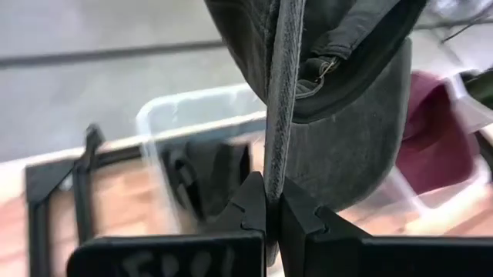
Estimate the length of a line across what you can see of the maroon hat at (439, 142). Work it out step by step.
True size ≈ 16.4 cm
Opposite edges: (431, 190), (448, 95)
Apparent size = √((448 - 431)² + (190 - 95)²) = 97 px
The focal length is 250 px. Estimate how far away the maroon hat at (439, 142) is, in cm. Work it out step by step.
Distance = focal length × true size / apparent size = 250 × 16.4 / 97 = 42.3 cm
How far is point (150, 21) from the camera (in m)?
1.844
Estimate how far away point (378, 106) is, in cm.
18.6
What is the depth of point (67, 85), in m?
1.395
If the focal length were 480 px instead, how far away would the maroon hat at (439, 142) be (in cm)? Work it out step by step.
Distance = focal length × true size / apparent size = 480 × 16.4 / 97 = 81.2 cm
